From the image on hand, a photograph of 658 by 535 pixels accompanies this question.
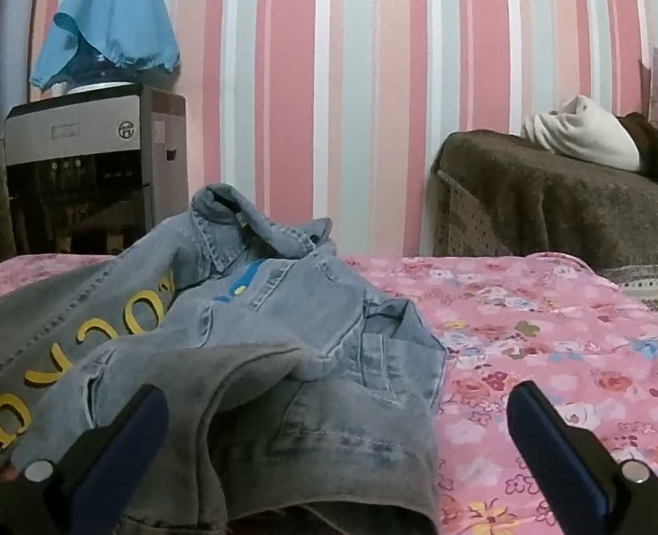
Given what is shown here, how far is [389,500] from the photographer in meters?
0.14

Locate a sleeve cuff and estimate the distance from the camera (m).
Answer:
[375, 520], 0.150 m

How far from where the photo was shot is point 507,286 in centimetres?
48.6

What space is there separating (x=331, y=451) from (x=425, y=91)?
0.99 metres

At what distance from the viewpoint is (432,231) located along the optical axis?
108.1cm

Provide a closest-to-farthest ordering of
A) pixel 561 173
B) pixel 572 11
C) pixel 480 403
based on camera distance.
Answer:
pixel 480 403
pixel 561 173
pixel 572 11

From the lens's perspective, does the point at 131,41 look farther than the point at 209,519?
Yes

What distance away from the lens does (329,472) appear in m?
0.15

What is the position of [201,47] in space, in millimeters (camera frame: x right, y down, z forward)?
(-329, -559, 905)

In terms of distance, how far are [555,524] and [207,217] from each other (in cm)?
48.2

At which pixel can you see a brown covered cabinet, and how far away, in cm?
(569, 200), 57.5 cm

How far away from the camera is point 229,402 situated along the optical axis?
6.24 inches

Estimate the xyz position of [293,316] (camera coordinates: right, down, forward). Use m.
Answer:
(-0.031, 0.042, 0.348)

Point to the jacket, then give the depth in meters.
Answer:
(269, 360), 0.170 meters

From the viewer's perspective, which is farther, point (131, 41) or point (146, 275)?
point (131, 41)

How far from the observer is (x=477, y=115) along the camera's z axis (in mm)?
983

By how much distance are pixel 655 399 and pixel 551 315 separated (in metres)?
0.18

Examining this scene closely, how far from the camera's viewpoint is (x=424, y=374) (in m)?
0.29

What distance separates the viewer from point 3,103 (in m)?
0.79

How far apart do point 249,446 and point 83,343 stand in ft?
0.61
